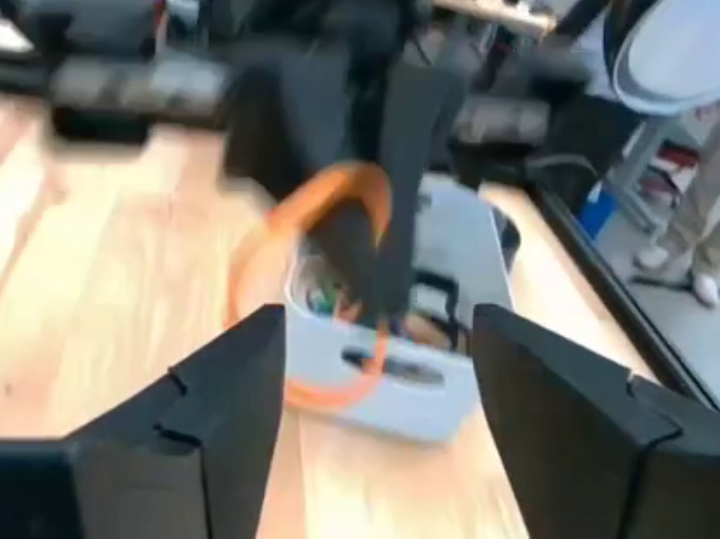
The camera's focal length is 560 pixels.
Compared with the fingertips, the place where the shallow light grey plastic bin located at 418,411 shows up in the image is lower.
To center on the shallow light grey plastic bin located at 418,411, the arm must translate right.
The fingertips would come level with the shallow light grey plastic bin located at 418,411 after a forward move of 16.7cm.
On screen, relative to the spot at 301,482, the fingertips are higher.
